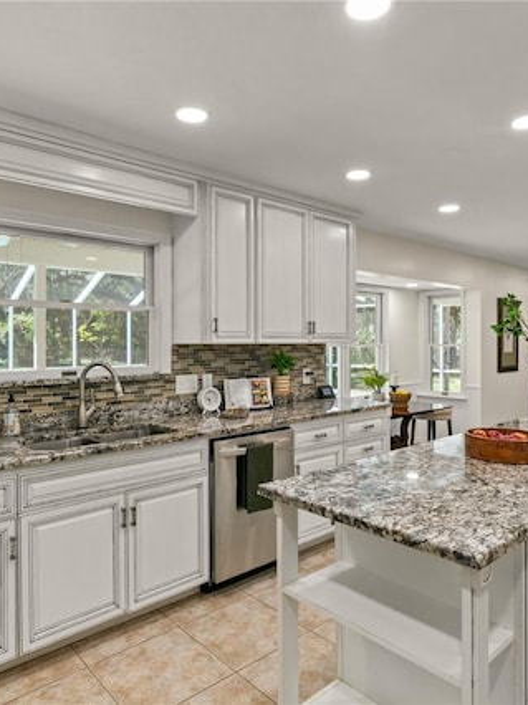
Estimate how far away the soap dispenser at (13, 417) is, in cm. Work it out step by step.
Edge pixels: (12, 393), (12, 436)
Actual size ≈ 21.2 cm
Size in the image = 436 − 393 = 43 px
Focal length ≈ 540 px
Depth = focal length × actual size / size in the image = 540 × 21.2 / 43 = 266.2 cm
